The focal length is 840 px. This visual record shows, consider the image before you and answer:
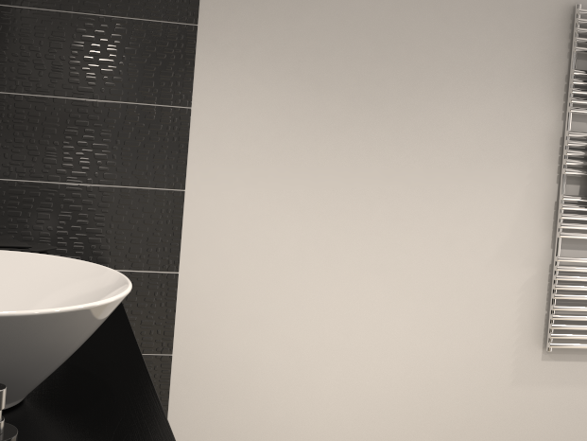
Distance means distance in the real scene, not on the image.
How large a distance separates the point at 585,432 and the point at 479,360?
21.1 inches

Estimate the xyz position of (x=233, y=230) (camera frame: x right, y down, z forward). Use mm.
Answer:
(-209, 34, 2887)

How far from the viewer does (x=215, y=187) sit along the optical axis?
285 centimetres

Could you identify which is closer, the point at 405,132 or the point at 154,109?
the point at 154,109

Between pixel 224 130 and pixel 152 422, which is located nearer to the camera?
pixel 152 422

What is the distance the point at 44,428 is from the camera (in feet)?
4.47

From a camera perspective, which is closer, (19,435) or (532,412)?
(19,435)

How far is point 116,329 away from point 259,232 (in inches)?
38.2

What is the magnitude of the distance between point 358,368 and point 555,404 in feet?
2.64

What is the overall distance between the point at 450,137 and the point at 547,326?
0.82 meters

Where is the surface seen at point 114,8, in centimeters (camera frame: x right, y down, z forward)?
(-59, -70, 267)

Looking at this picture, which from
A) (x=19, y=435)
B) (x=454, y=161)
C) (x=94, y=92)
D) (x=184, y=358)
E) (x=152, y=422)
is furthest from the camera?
(x=454, y=161)

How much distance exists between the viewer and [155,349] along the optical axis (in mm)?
2859

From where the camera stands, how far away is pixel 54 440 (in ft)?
4.33

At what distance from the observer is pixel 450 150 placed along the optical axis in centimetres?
308

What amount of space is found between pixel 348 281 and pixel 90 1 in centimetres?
132

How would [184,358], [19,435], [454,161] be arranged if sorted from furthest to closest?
1. [454,161]
2. [184,358]
3. [19,435]

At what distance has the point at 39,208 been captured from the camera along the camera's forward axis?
2687 mm

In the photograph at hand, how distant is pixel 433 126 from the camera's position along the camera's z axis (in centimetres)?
305

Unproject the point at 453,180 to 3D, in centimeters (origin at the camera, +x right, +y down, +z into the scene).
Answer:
(58, -15, 310)

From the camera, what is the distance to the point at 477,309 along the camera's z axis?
3191 millimetres

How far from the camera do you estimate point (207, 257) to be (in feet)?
9.43

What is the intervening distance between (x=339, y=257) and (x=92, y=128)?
3.21ft
